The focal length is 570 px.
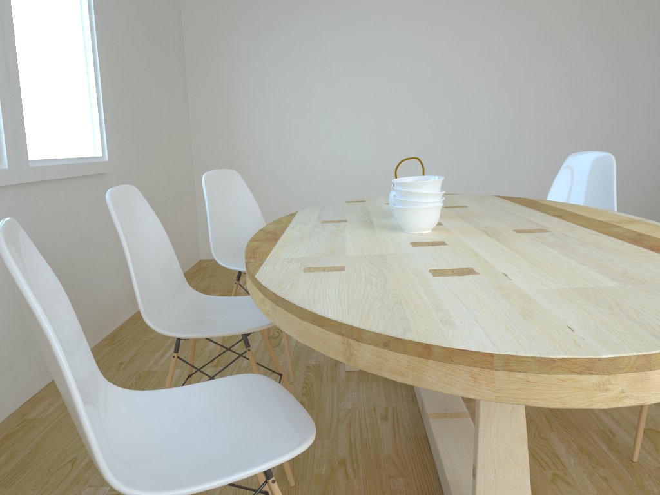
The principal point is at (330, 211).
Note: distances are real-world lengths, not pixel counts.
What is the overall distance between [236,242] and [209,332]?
1107 mm

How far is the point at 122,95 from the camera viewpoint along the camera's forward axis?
3.55 metres

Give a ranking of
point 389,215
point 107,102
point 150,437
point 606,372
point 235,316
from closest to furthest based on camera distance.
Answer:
1. point 606,372
2. point 150,437
3. point 235,316
4. point 389,215
5. point 107,102

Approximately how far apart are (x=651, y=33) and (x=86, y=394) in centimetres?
534

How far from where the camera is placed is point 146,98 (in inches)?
157

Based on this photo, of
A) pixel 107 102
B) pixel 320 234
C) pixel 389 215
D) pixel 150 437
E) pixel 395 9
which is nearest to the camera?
pixel 150 437

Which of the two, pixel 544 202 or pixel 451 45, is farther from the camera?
pixel 451 45

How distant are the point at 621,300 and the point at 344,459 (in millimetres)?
1185

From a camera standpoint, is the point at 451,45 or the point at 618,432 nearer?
the point at 618,432

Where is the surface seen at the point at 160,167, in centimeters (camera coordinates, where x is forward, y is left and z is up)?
(423, 125, 33)

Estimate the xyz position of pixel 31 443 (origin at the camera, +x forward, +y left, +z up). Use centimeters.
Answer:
(202, 106, -82)

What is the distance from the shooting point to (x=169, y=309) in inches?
73.3

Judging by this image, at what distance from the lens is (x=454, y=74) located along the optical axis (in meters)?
4.99

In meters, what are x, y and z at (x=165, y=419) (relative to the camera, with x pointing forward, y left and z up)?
(1.17, 0.34, -0.43)

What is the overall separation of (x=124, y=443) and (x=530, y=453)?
1.29m

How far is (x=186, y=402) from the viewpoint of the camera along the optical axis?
1230 millimetres

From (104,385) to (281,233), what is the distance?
728 millimetres

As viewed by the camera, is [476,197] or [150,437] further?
[476,197]

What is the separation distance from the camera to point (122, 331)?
3.23m

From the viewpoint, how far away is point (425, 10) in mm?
4927

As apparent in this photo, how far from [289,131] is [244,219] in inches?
93.5

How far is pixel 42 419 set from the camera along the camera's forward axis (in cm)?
220

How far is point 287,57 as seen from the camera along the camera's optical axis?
16.4 ft
